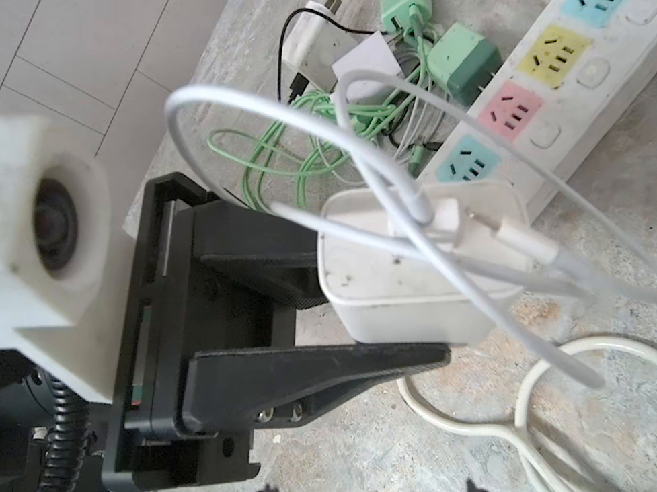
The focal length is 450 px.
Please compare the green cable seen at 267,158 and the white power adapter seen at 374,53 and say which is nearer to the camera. The white power adapter.
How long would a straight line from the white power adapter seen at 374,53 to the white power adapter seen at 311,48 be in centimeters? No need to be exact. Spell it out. Seven centimetres.
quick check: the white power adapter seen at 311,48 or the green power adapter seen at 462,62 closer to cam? The green power adapter.
